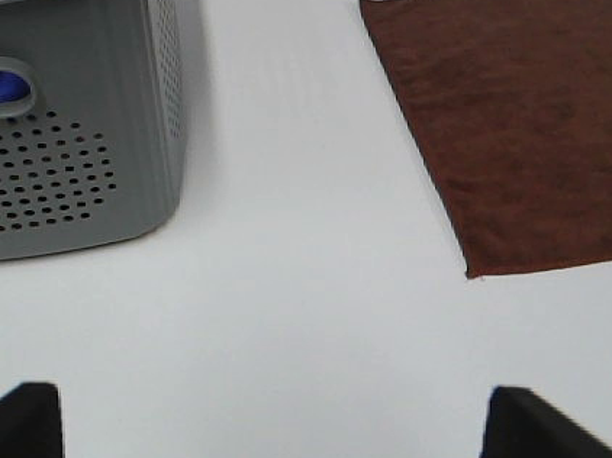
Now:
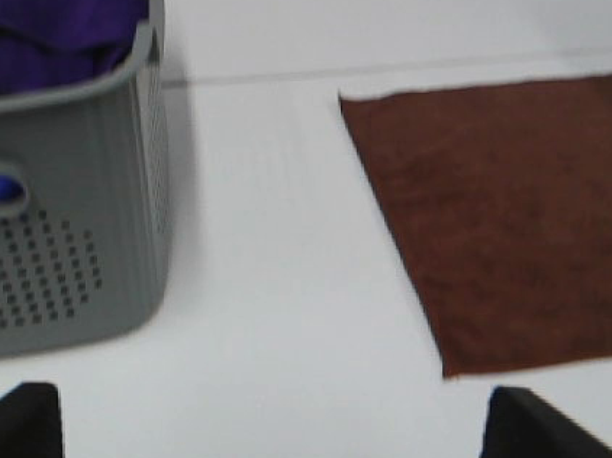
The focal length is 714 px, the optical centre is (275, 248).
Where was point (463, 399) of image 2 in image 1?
[489, 299]
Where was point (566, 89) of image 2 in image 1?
out of view
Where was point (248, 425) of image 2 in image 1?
[268, 328]
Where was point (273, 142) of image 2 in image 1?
[289, 47]
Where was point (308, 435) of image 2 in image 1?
[328, 338]
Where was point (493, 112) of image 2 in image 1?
[522, 10]
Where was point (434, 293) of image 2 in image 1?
[458, 197]
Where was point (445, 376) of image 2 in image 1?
[469, 277]
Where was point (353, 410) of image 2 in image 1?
[374, 313]
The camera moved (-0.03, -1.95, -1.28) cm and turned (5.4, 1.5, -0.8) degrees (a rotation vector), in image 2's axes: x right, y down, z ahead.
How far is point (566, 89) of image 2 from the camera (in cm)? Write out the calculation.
In image 1: out of view, so can't triangulate
Estimated depth ≈ 73.2 cm
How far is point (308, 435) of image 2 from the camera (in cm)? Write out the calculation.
In image 1: (328, 338)
Lens distortion: small
Corrected for the turn = (328, 338) rotated by (-5.4, -1.5, 0.8) degrees = (308, 408)
Disparity in y = 408 − 435 = -27 px
Pixels from centre = 408 − 248 = 160 px
Depth = (focal length × move down − pixels from centre × move ahead) ÷ disparity = (714 × (-1.95) − 160 × (-1.28)) ÷ (-27) = (-1392.3 − (-204.8)) ÷ (-27) = -1187.5 ÷ (-27) = 44.0 cm
